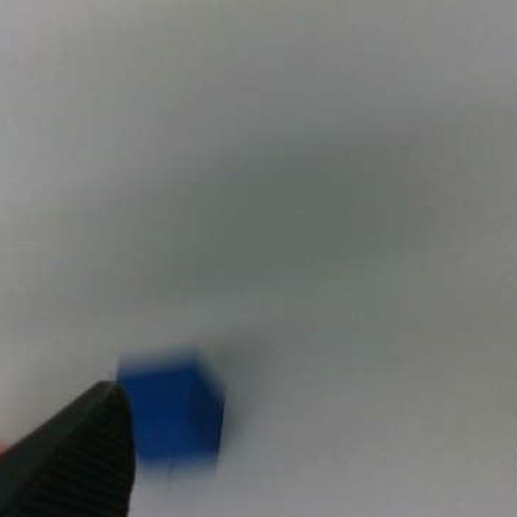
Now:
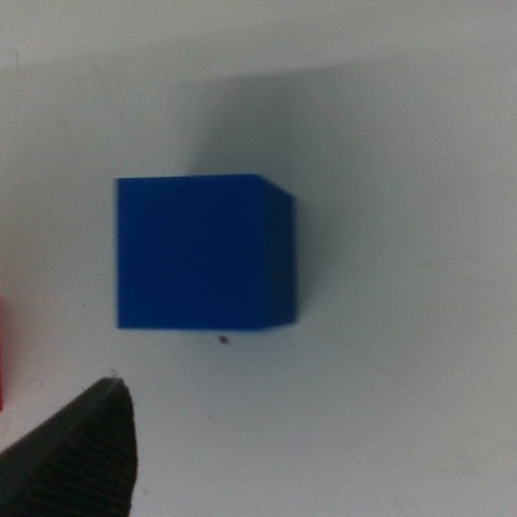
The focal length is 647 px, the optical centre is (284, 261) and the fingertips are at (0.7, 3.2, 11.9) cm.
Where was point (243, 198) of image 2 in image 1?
[185, 383]
